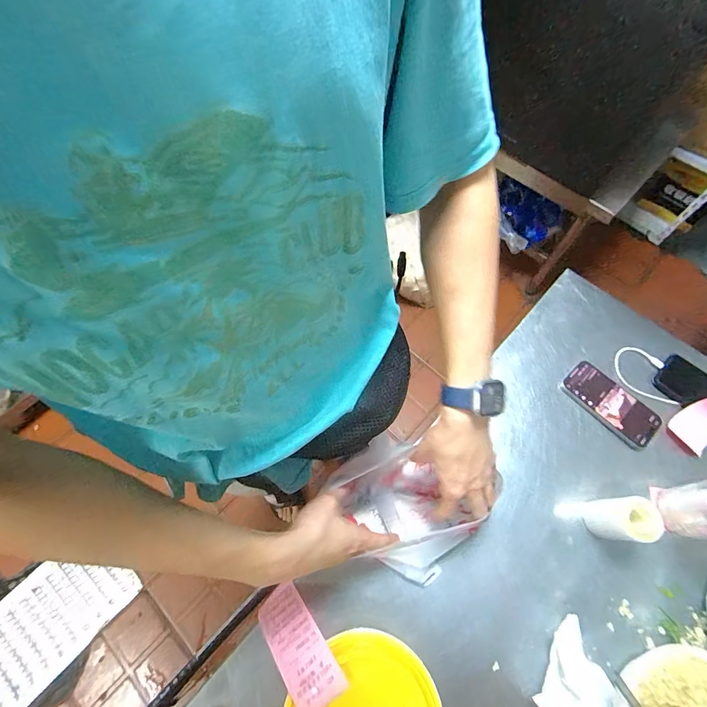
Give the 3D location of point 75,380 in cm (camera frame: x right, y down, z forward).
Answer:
(-14.4, 1.4, 19.4)

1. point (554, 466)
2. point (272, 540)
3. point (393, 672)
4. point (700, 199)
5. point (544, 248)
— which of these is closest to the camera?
point (272, 540)

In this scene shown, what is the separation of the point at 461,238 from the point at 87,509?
0.388 metres

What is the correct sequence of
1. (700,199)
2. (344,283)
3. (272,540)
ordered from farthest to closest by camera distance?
(700,199), (272,540), (344,283)

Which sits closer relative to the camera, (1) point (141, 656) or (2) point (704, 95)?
(1) point (141, 656)

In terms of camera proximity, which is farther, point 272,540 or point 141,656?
point 141,656

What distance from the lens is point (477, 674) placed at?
0.462m

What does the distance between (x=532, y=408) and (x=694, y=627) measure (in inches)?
12.91

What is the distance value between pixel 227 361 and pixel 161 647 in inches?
51.15

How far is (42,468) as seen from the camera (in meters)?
0.291

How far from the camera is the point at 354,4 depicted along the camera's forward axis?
0.166 metres

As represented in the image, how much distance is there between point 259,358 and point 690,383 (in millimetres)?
712

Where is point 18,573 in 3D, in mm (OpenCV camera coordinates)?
(-1017, 668, 1136)

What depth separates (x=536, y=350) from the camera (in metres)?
0.645

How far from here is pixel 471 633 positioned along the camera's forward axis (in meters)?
0.481

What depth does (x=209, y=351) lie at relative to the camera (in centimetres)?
23.4

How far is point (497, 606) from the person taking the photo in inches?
19.51

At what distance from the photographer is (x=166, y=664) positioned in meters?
1.079

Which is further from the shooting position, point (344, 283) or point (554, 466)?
point (554, 466)

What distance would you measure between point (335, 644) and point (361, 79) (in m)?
0.526

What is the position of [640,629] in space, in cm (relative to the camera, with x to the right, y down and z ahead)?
(36.9, 35.5, 48.1)

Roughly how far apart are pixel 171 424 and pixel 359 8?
0.869 feet

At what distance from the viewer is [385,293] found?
36.6 centimetres
